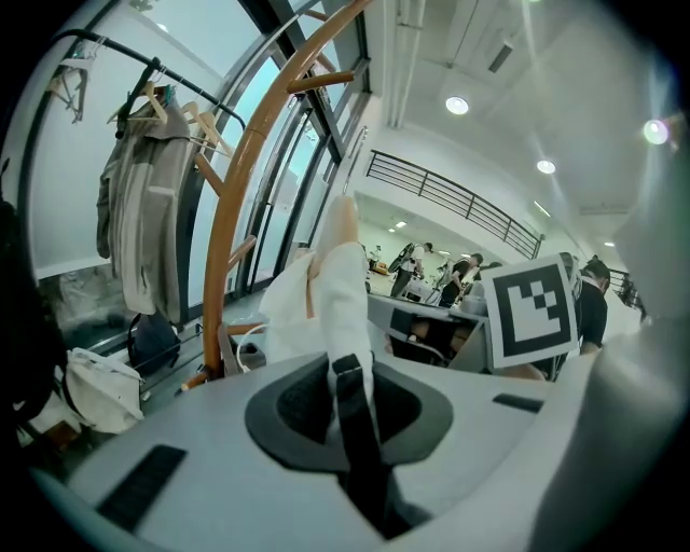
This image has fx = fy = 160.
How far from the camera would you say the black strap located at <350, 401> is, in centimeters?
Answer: It's 7.1 cm away.
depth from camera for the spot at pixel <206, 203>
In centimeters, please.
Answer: About 93.0 cm from the camera.
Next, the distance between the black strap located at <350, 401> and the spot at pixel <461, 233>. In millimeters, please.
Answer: I get 5190 mm.
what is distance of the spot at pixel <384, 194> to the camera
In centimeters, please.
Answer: It's 406.8 cm away.
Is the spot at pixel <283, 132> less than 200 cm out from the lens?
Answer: Yep
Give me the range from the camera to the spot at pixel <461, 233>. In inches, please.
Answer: 153.8 in from the camera.
